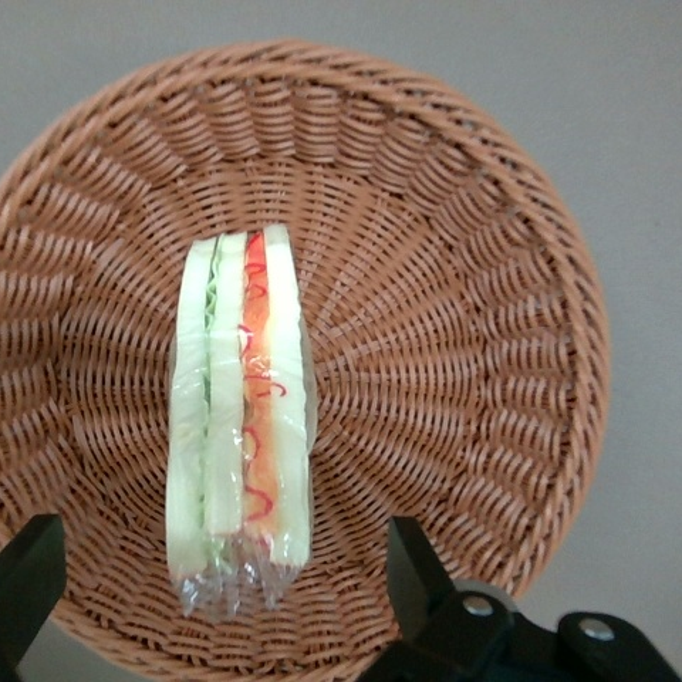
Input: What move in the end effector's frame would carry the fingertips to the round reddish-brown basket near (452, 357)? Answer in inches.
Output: 4.1 in to the right, then 1.1 in up, then 4.8 in forward
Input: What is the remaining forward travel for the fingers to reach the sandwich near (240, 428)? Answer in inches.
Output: 1.1 in
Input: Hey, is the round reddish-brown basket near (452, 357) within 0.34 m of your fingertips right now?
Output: yes
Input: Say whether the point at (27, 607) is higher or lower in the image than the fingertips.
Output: lower
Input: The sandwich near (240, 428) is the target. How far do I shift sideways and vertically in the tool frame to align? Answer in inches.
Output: 0.1 in to the right, then 0.8 in up
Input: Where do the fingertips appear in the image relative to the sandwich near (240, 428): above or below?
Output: below
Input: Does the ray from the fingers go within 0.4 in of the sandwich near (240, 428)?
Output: no
